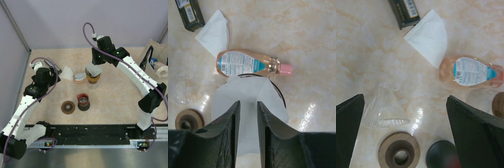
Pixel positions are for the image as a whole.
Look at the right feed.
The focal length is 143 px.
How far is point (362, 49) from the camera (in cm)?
33.0
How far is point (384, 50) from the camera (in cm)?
34.3
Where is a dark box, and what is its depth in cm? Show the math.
Pixel: (403, 7)
Opposite edges: (393, 12), (414, 3)
Size in the image = √((414 - 393)² + (12 - 3)²) = 23 px
Actual size ≈ 5.1 cm
Distance = focal length × actual size / size in the image = 143 × 5.1 / 23 = 31.7 cm
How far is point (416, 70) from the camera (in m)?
0.361
